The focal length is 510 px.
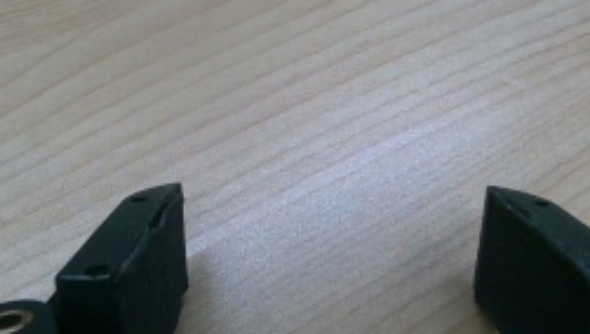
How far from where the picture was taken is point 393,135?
0.415 feet

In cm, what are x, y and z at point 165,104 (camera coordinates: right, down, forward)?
(-3.3, -1.6, 13.0)

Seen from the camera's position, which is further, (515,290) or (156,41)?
(156,41)

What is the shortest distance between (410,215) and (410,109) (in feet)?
0.10

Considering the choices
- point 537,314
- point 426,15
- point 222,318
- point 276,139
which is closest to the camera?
point 537,314

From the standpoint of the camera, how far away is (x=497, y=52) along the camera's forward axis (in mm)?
142

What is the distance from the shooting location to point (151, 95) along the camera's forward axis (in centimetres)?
13.1

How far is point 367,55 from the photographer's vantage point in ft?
0.46

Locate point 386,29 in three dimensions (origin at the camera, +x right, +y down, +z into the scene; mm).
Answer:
(26, -38, 146)

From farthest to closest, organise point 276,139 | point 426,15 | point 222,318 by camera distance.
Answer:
point 426,15 → point 276,139 → point 222,318

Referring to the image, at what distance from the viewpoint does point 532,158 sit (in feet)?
0.41

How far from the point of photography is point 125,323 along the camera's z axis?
2.55 inches

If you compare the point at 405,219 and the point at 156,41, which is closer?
the point at 405,219

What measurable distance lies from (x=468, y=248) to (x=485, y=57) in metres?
0.06

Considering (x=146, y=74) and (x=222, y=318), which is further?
(x=146, y=74)

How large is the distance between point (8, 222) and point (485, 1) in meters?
0.14

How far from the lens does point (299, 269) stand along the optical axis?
107 millimetres

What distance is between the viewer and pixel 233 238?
11.0 centimetres

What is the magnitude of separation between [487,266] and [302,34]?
8.3 centimetres

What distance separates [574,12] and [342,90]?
0.07 meters

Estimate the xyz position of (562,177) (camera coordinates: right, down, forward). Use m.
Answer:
(0.063, 0.003, 0.121)

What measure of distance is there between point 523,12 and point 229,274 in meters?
0.11

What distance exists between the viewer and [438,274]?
10.7 cm
